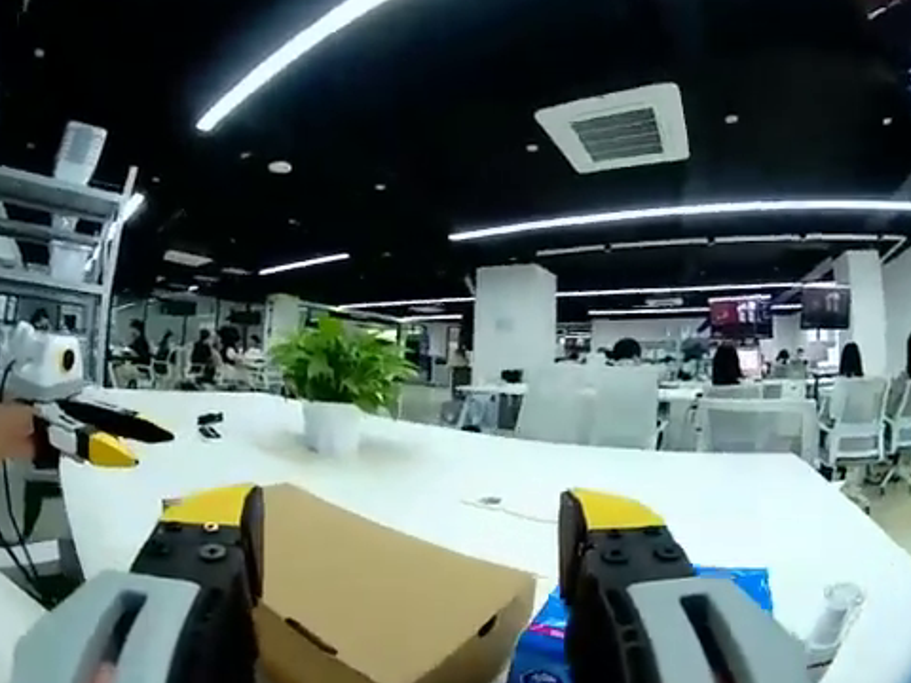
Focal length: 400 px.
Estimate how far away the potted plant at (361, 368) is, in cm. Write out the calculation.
Physical size ≈ 27.1 cm
Opposite edges: (304, 404), (398, 347)
Apparent size = √((398 - 304)² + (404 - 347)²) = 110 px
Depth = focal length · physical size / apparent size = 400 · 27.1 / 110 = 98.5 cm
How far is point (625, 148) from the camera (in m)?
2.300
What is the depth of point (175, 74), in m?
2.096
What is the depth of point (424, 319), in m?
5.547
